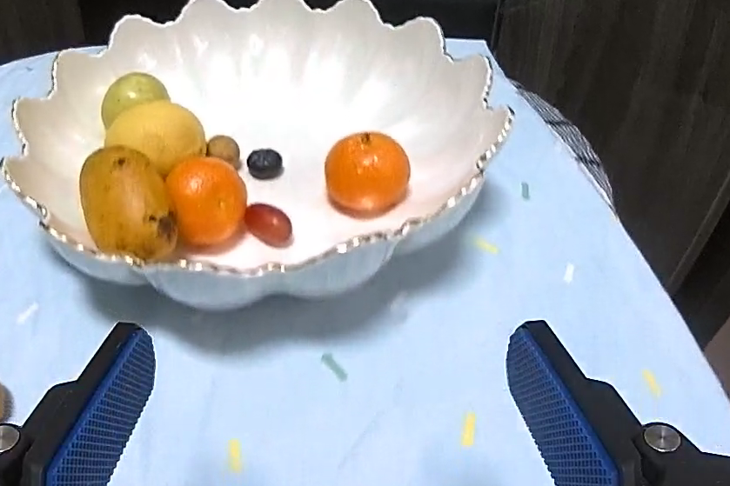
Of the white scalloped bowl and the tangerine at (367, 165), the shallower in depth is the tangerine.
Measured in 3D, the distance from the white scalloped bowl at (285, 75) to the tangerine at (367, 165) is 141mm.
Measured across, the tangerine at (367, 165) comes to 46mm.
